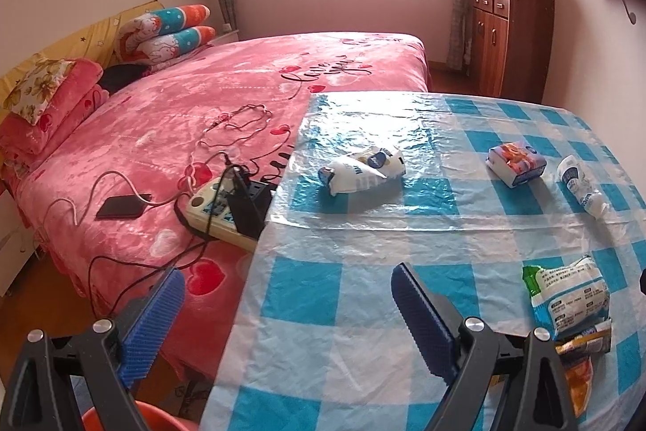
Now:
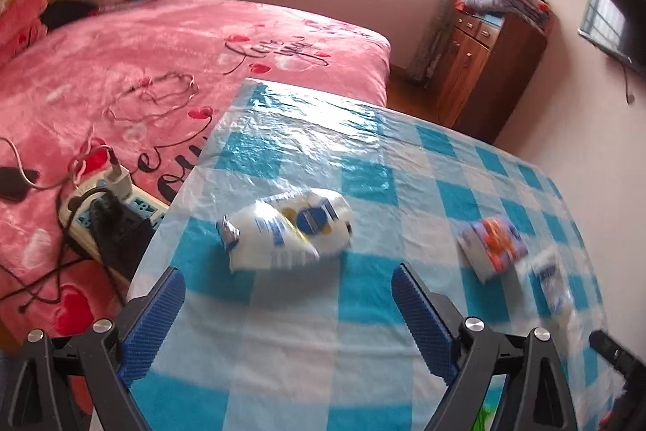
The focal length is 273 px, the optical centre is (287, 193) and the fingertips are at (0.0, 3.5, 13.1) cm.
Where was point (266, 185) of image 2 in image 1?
[344, 152]
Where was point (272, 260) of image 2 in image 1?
[357, 183]
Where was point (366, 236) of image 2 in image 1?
[416, 169]
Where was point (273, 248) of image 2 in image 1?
[356, 175]
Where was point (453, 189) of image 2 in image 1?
[480, 134]
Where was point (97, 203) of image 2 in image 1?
[222, 193]
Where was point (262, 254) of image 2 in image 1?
[350, 179]
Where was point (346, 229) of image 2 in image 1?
[400, 161]
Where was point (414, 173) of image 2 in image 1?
[446, 129]
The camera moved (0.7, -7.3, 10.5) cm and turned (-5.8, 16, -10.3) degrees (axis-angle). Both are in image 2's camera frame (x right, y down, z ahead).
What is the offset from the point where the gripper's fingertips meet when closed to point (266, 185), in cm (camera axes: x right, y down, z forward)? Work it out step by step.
Match in image 1: (344, 152)
Lens distortion: small
With the camera's turn undone = (344, 152) rotated by (5.8, -16, 10.3) degrees = (276, 129)
Disparity in y = 129 - 185 = -56 px
Pixels from centre = 129 - 193 = -64 px
Depth = (focal length * move down - pixels from centre * move ahead) / disparity = (273 * (-7.3) - (-64) * 10.5) / (-56) = (-1992.9 - (-672)) / (-56) = -1320.9 / (-56) = 23.6 cm
Right of the camera = (x - centre x) * depth / focal length = (266 - 287) * 23.6 / 273 = -1.8 cm
Down from the camera = (y - centre y) * depth / focal length = (185 - 193) * 23.6 / 273 = -0.7 cm
From the fingertips = (right, down, depth) - fingertips = (-1.8, -0.7, 23.6) - (0.0, 3.5, 13.1) = (-1.8, -4.2, 10.5) cm
Is that point where the fingertips would close? no
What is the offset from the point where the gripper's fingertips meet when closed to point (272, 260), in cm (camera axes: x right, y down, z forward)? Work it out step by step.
Match in image 1: (357, 183)
Lens distortion: small
With the camera's turn undone = (357, 183) rotated by (5.8, -16, 10.3) degrees = (283, 162)
Disparity in y = 162 - 260 = -98 px
Pixels from centre = 162 - 193 = -31 px
Depth = (focal length * move down - pixels from centre * move ahead) / disparity = (273 * (-7.3) - (-31) * 10.5) / (-98) = (-1992.9 - (-325.5)) / (-98) = -1667.4 / (-98) = 17.0 cm
Right of the camera = (x - centre x) * depth / focal length = (272 - 287) * 17.0 / 273 = -0.9 cm
Down from the camera = (y - centre y) * depth / focal length = (260 - 193) * 17.0 / 273 = 4.2 cm
From the fingertips = (right, down, depth) - fingertips = (-0.9, 4.2, 17.0) - (0.0, 3.5, 13.1) = (-0.9, 0.7, 3.9) cm
Is that point where the fingertips would close? no
